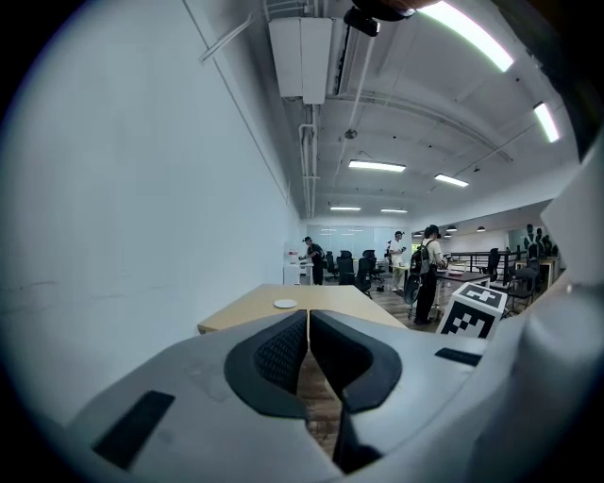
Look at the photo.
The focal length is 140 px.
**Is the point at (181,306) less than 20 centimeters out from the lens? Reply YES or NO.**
NO

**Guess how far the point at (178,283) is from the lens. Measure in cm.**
46.6

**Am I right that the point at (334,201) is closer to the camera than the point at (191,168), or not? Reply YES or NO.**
NO

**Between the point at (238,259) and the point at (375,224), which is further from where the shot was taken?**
point at (375,224)

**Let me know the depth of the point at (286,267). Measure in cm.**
252.9

